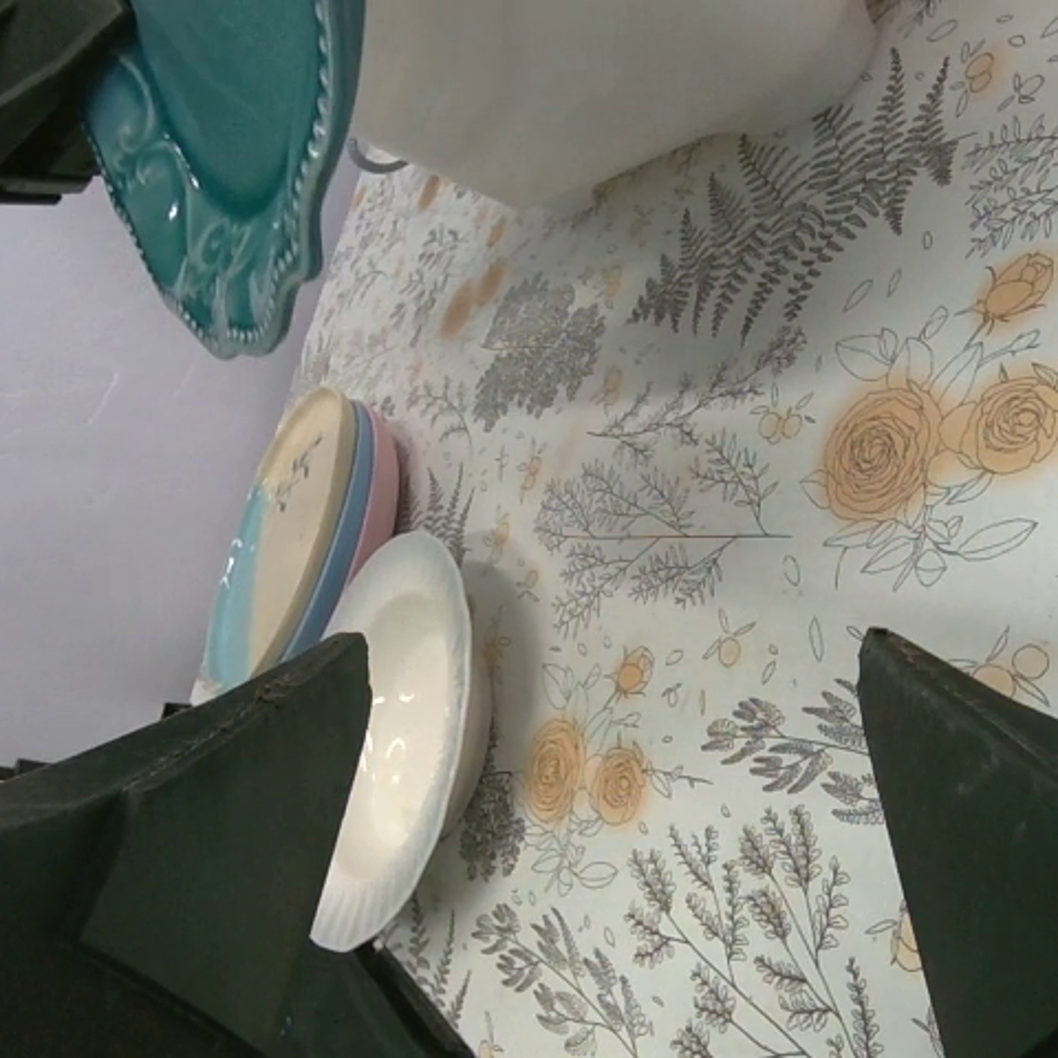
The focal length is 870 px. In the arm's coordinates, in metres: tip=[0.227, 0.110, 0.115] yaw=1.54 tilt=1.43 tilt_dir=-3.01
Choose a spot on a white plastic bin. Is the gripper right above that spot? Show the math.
White plastic bin: pixel (525, 100)
Going straight down, the gripper lands at: (949, 747)
Gap right in the picture: about -0.084 m
Gap up in the picture: about 0.259 m
Picture right, in the arm's axes = (cos(yaw), sin(yaw)) = (cos(1.54), sin(1.54)) = (0.031, 1.000)
Picture up, in the arm's axes = (-sin(yaw), cos(yaw)) = (-1.000, 0.031)
Move = gap right * picture right + gap up * picture up = -0.084 * (0.031, 1.000) + 0.259 * (-1.000, 0.031) = (-0.262, -0.076) m
Target = tip + move = (0.227, 0.110) + (-0.262, -0.076) = (-0.035, 0.034) m
Distance to move = sqrt((-0.262)^2 + (-0.076)^2) = 0.273 m
Lined up (within 0.02 m)? 0.273 >= 0.02, so no
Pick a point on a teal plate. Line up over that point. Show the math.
Teal plate: pixel (217, 115)
Going straight down, the gripper lands at: (949, 747)
Gap right in the picture: about -0.064 m
Gap up in the picture: about 0.142 m
Picture right, in the arm's axes = (cos(yaw), sin(yaw)) = (cos(1.54), sin(1.54)) = (0.031, 1.000)
Picture up, in the arm's axes = (-sin(yaw), cos(yaw)) = (-1.000, 0.031)
Move = gap right * picture right + gap up * picture up = -0.064 * (0.031, 1.000) + 0.142 * (-1.000, 0.031) = (-0.144, -0.060) m
Target = tip + move = (0.227, 0.110) + (-0.144, -0.060) = (0.083, 0.050) m
Distance to move = sqrt((-0.144)^2 + (-0.060)^2) = 0.156 m
Lined up before moving (within 0.02 m)? 0.156 >= 0.02, so no
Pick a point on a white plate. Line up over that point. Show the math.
White plate: pixel (408, 673)
Going straight down, the gripper lands at: (949, 747)
Gap right in the picture: about -0.267 m
Gap up in the picture: about 0.086 m
Picture right, in the arm's axes = (cos(yaw), sin(yaw)) = (cos(1.54), sin(1.54)) = (0.031, 1.000)
Picture up, in the arm's axes = (-sin(yaw), cos(yaw)) = (-1.000, 0.031)
Move = gap right * picture right + gap up * picture up = -0.267 * (0.031, 1.000) + 0.086 * (-1.000, 0.031) = (-0.094, -0.264) m
Target = tip + move = (0.227, 0.110) + (-0.094, -0.264) = (0.133, -0.154) m
Distance to move = sqrt((-0.094)^2 + (-0.264)^2) = 0.280 m
Lined up before moving (within 0.02 m)? 0.280 >= 0.02, so no
